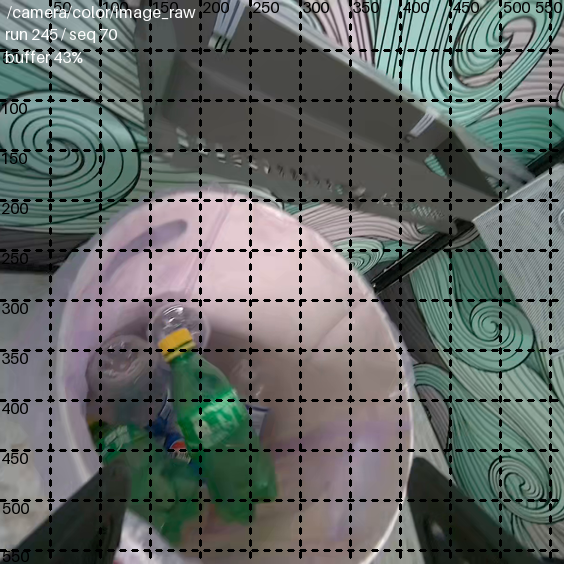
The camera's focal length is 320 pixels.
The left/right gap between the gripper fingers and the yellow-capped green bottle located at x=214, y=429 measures 45 millimeters to the left.
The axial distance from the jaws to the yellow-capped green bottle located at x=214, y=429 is 140 millimeters.
